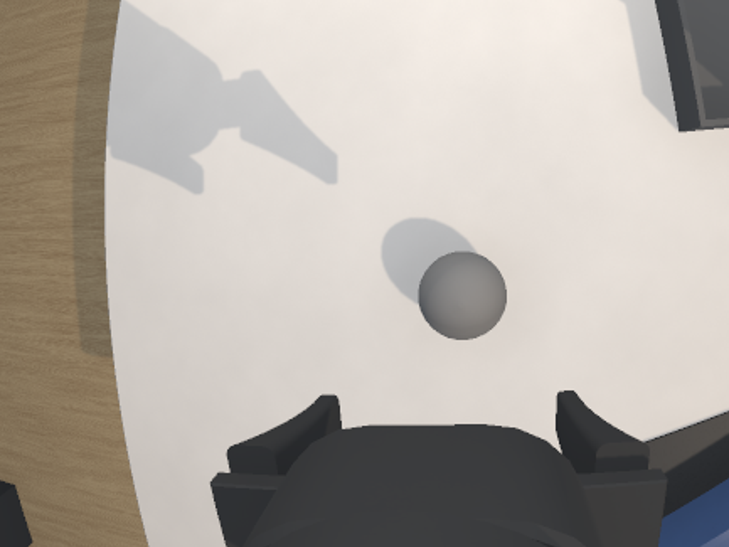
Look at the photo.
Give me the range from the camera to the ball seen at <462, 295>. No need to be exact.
~0.26 metres.
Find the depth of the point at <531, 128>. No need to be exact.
~0.28 metres.
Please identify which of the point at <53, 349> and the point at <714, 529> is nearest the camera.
The point at <714, 529>.
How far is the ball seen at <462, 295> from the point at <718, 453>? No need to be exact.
~0.20 metres.
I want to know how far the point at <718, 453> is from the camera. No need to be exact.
~0.29 metres.
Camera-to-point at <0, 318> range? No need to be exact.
~1.30 metres.
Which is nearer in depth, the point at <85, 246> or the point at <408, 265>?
The point at <408, 265>.
